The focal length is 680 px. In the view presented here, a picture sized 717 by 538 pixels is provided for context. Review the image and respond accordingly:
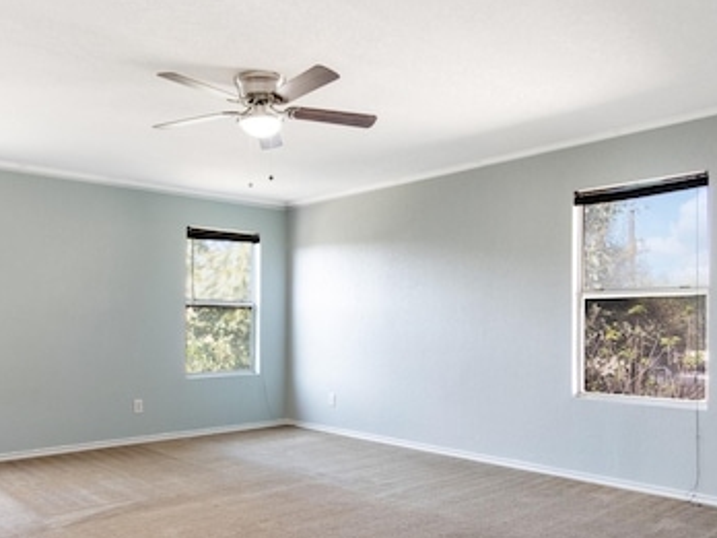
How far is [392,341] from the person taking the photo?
6368mm

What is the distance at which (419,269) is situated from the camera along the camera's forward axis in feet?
20.3

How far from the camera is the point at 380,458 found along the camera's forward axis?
5625 mm

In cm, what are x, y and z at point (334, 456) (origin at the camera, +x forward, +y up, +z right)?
(568, -160, -21)

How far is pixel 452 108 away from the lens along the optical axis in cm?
437

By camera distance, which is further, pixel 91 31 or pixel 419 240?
pixel 419 240

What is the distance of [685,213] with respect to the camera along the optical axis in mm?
4714

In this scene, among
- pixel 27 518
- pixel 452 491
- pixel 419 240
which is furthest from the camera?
pixel 419 240

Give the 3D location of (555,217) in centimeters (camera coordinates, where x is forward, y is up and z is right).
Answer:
(528, 37, 146)

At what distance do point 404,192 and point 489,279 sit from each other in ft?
4.12

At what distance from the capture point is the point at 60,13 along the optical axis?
2938 millimetres

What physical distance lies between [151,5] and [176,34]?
27 cm

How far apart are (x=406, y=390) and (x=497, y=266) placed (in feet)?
4.70

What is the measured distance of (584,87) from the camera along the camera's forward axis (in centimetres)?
408

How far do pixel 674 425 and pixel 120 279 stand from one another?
464 cm

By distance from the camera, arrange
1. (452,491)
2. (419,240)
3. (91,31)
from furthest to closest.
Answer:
1. (419,240)
2. (452,491)
3. (91,31)

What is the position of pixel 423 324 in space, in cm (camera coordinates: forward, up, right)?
(611, -51, 57)

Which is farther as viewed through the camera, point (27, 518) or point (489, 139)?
point (489, 139)

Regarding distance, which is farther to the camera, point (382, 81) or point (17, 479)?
point (17, 479)

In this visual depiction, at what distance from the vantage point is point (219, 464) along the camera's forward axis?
5.29m

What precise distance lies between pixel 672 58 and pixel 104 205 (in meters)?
4.60

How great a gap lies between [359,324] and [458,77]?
3.31 metres

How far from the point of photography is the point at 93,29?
10.2 ft
